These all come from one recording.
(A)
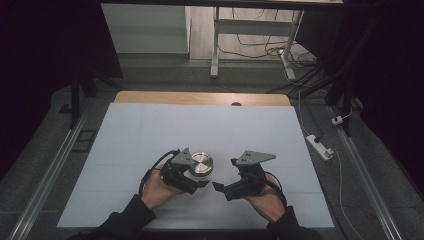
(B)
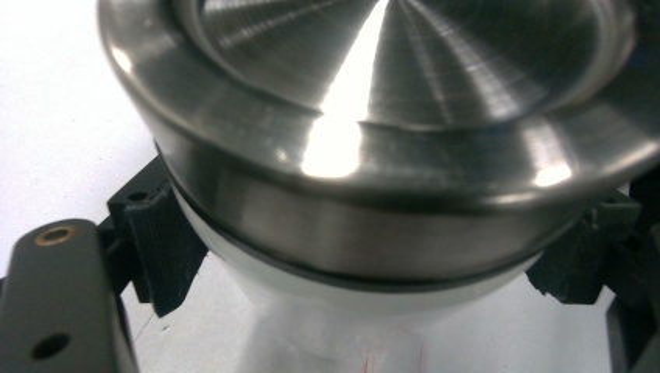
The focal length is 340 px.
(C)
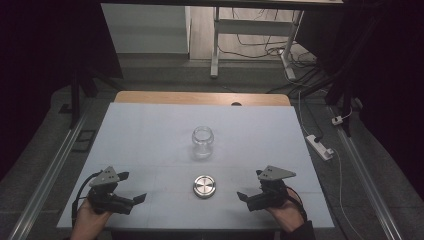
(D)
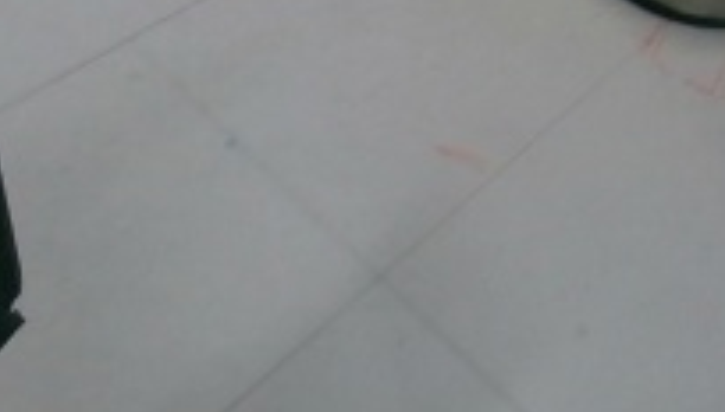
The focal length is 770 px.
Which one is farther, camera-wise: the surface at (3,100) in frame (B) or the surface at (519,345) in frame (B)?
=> Of the surface at (3,100) in frame (B) and the surface at (519,345) in frame (B), the one farther from the camera is the surface at (3,100) in frame (B).
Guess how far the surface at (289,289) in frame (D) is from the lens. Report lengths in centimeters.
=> The surface at (289,289) in frame (D) is at a depth of 17.1 cm.
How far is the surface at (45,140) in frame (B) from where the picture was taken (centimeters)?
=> The z-distance from the camera to the surface at (45,140) in frame (B) is 18.8 cm.
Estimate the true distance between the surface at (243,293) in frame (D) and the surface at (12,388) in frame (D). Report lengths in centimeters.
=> The vector from the surface at (243,293) in frame (D) to the surface at (12,388) in frame (D) has a length of 5.0 cm.
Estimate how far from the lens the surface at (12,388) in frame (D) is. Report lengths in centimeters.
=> The camera depth at the surface at (12,388) in frame (D) is 15.1 cm.
